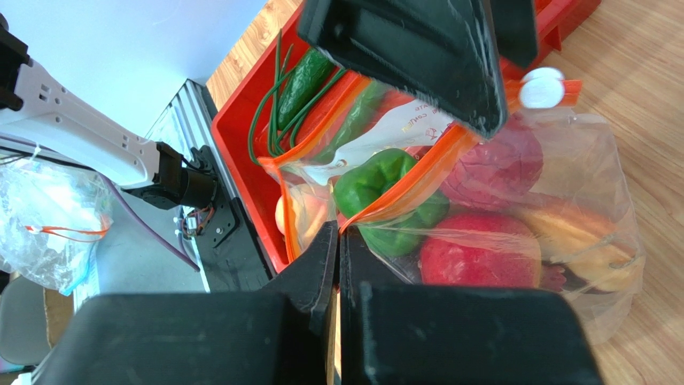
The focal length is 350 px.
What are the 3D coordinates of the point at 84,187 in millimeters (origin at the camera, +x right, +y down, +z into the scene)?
(-549, -7, 740)

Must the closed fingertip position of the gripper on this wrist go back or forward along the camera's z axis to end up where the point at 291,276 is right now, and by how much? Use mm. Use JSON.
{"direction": "back", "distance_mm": 60}

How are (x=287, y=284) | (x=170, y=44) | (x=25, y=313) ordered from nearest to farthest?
(x=287, y=284) < (x=170, y=44) < (x=25, y=313)

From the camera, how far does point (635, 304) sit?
27.0 centimetres

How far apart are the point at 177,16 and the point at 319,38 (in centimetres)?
66.1

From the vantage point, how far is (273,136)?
51.8 cm

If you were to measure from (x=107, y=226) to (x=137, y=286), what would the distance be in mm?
156

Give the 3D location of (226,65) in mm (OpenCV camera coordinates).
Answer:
(-223, -253, 690)

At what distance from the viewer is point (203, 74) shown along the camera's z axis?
0.766m

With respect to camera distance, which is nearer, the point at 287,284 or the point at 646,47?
the point at 287,284

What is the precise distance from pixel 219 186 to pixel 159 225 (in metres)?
0.198

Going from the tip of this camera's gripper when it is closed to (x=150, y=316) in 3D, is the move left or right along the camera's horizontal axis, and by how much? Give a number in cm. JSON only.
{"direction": "left", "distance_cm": 1.7}

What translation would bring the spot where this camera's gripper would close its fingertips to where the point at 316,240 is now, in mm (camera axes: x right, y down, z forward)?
(-7, 0, -27)

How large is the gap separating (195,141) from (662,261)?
0.703 meters

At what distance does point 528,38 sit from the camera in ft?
0.609

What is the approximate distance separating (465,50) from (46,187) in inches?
34.40

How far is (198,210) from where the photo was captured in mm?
607

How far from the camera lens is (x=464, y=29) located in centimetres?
11.8

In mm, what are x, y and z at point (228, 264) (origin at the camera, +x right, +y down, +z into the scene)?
(-174, 117, 551)

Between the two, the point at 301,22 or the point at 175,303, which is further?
the point at 301,22

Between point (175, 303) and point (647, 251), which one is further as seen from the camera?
point (647, 251)

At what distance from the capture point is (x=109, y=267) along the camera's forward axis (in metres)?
0.784

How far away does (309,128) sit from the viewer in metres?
0.508

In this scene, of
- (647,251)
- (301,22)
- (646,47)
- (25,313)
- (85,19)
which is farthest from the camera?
(25,313)

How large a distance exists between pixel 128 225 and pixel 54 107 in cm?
49.9

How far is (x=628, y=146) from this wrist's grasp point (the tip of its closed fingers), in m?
0.294

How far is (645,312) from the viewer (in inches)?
10.44
